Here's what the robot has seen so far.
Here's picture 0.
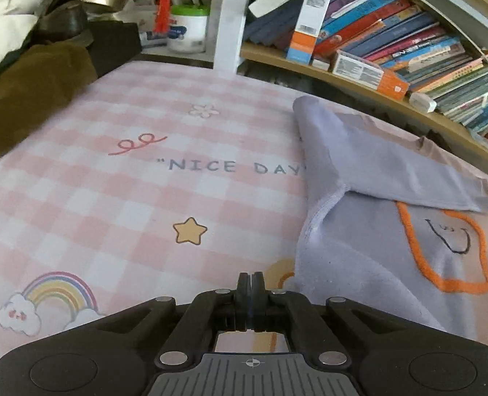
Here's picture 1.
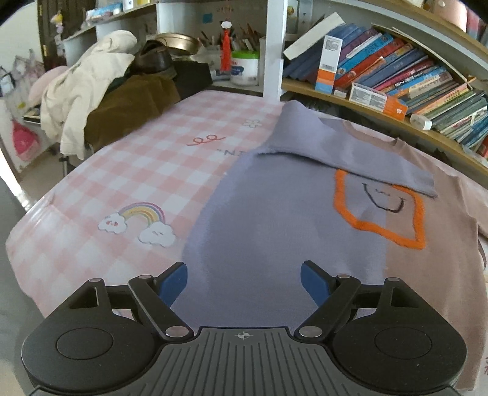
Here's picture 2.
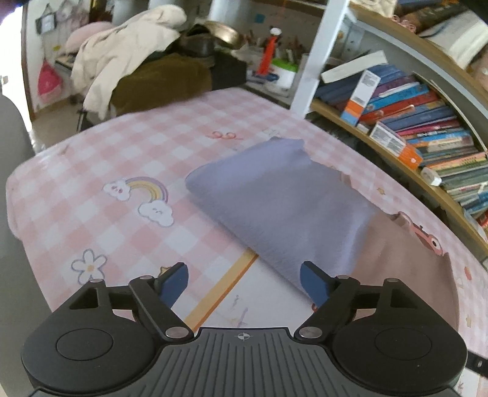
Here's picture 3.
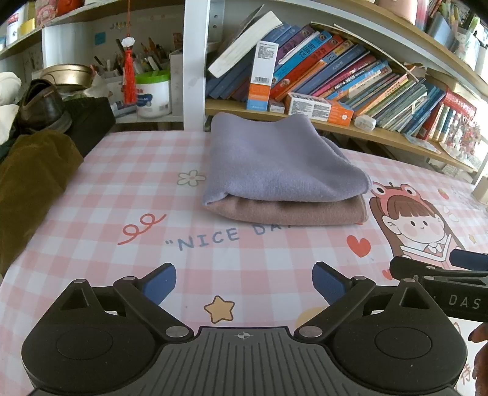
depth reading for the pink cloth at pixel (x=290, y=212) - 9.7 inches
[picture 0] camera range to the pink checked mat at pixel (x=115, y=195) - 8.4 inches
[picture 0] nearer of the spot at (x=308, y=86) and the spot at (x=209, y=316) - the spot at (x=209, y=316)
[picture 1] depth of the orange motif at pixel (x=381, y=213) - 9.5 inches
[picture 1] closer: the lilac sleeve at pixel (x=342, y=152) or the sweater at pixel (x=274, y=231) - the sweater
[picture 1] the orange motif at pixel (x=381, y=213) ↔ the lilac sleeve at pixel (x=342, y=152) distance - 5.0 inches
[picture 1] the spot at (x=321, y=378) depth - 1.6 inches
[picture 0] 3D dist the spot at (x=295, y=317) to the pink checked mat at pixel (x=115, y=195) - 7.4 inches
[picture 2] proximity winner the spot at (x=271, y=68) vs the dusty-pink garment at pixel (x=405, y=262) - the dusty-pink garment at pixel (x=405, y=262)
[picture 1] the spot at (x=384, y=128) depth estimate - 23.8 inches
